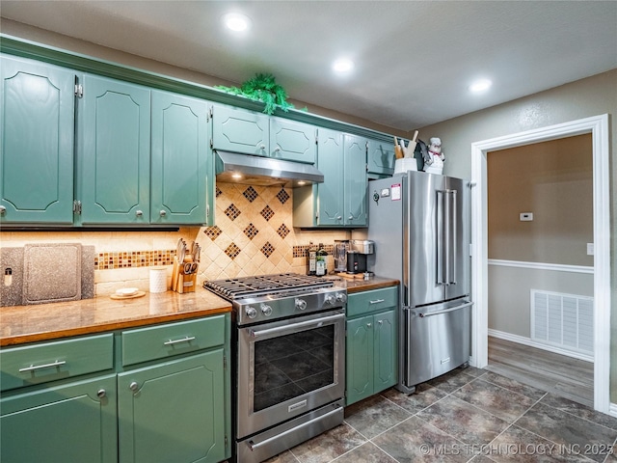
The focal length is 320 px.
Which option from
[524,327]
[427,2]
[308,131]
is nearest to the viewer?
[427,2]

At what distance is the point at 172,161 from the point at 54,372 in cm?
126

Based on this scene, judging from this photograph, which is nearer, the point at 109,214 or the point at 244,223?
the point at 109,214

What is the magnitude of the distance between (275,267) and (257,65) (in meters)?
1.64

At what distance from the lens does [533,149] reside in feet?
12.5

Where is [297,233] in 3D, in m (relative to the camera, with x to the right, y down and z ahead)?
(-0.11, 0.02, 3.00)

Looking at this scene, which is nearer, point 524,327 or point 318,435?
point 318,435

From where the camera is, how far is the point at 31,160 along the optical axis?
1622mm

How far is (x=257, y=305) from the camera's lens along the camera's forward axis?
186cm

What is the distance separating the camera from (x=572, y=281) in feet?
11.5

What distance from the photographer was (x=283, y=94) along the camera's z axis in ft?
7.84

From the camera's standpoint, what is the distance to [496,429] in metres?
2.20

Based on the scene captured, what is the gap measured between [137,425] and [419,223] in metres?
2.35

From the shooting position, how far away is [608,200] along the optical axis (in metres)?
2.36

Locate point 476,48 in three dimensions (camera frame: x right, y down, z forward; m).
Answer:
(1.12, -1.22, 2.11)

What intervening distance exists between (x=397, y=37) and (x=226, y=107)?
121cm

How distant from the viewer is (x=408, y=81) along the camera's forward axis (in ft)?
8.50

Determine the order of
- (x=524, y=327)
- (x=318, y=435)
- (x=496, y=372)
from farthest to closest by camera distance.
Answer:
(x=524, y=327), (x=496, y=372), (x=318, y=435)

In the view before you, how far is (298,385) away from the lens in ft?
6.84

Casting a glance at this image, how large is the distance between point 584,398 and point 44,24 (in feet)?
15.4

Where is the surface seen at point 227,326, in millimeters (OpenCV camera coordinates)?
(-469, 547, 1819)

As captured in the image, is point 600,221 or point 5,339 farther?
point 600,221

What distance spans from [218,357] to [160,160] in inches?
48.9
